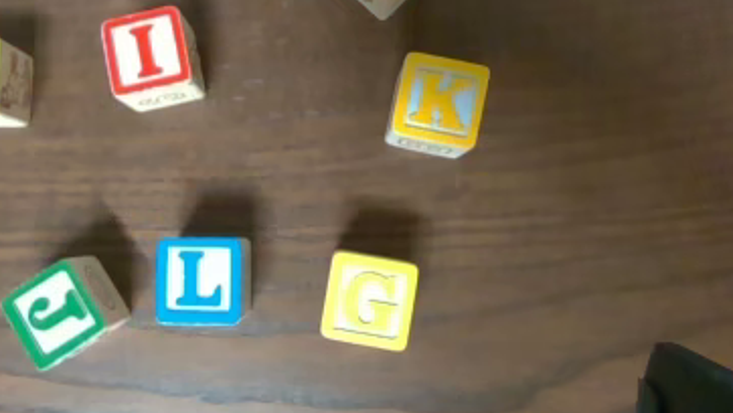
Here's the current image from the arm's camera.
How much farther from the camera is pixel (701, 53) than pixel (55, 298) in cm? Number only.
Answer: 5.0
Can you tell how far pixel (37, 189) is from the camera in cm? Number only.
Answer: 25.6
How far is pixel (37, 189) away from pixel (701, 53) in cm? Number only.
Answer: 27.3
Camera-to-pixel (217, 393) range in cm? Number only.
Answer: 25.7
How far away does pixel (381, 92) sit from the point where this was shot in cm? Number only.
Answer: 26.6
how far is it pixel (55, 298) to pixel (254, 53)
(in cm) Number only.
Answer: 12.2
